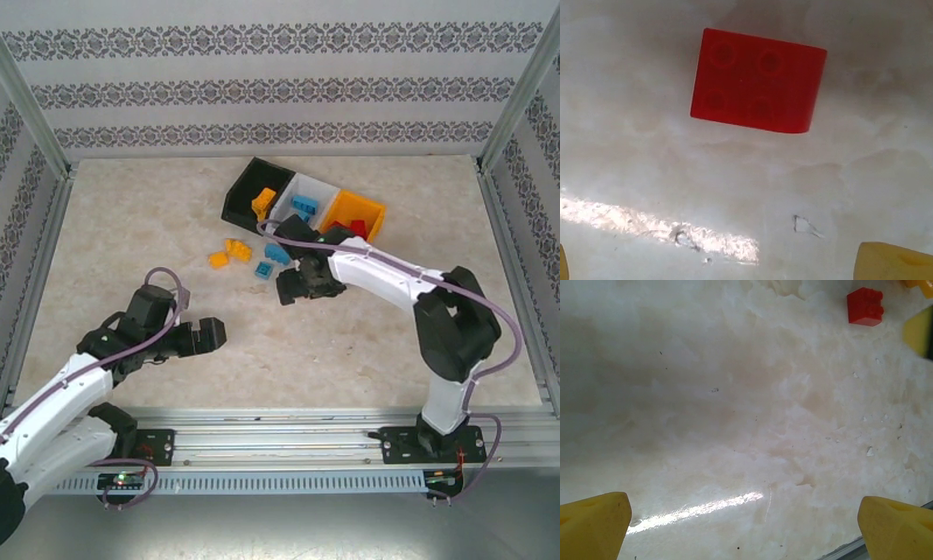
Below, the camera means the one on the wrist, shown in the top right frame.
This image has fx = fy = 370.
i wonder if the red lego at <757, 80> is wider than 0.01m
Yep
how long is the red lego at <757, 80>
0.045m
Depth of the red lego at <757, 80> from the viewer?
0.127m
